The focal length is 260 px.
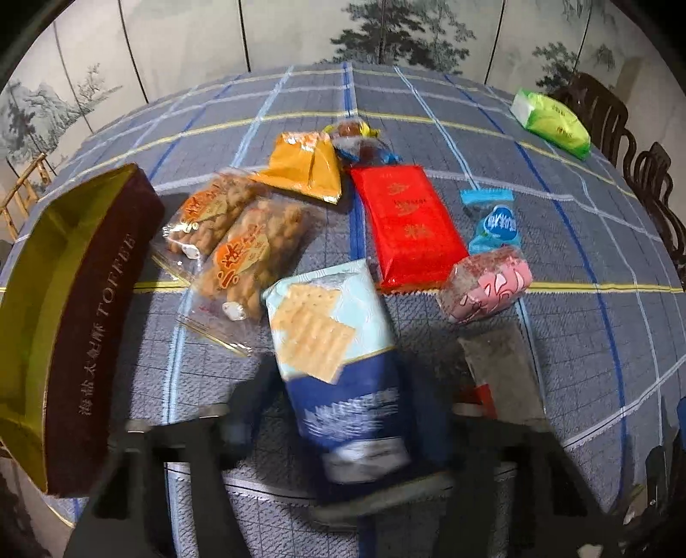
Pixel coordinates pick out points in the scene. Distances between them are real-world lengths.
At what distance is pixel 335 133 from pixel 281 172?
0.068 metres

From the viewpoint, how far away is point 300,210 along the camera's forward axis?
0.150 meters

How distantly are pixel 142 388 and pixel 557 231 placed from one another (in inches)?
12.97

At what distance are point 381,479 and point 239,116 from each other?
14.34 inches

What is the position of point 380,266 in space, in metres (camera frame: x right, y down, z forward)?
(0.022, -0.014, 0.147)

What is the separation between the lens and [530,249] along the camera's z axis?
0.160 m

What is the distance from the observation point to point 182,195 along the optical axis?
7.26 inches

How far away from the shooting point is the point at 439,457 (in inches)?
2.45

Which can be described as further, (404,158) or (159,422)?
(404,158)

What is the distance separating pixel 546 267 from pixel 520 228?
37mm

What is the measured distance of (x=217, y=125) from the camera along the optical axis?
0.245 metres

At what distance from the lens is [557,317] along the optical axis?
0.134m

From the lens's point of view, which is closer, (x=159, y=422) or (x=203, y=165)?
(x=159, y=422)

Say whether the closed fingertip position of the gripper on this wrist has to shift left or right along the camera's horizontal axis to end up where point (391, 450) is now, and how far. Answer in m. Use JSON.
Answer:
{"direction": "right", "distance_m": 0.020}

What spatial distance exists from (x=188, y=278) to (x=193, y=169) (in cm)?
12.8

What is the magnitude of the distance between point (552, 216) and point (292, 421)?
0.264 meters

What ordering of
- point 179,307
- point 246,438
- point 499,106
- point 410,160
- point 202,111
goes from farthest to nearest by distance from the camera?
1. point 499,106
2. point 202,111
3. point 410,160
4. point 179,307
5. point 246,438

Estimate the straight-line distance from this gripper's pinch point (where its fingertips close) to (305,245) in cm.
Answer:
7.1

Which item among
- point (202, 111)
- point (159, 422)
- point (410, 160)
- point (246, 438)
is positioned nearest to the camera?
point (246, 438)

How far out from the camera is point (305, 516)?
0.088m

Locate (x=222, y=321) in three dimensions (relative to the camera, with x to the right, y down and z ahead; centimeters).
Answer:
(-6.5, 1.6, 13.4)

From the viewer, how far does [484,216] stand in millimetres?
153

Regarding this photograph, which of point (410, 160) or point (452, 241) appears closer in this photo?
point (452, 241)

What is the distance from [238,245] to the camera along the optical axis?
0.134 m

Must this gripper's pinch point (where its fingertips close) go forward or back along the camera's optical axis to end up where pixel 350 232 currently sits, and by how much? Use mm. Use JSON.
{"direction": "forward", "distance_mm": 31}

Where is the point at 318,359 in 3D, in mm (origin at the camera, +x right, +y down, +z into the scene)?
(-10, 28, 109)

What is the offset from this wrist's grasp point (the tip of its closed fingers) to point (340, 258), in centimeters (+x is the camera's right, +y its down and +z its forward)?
(0.0, -5.4, 2.1)
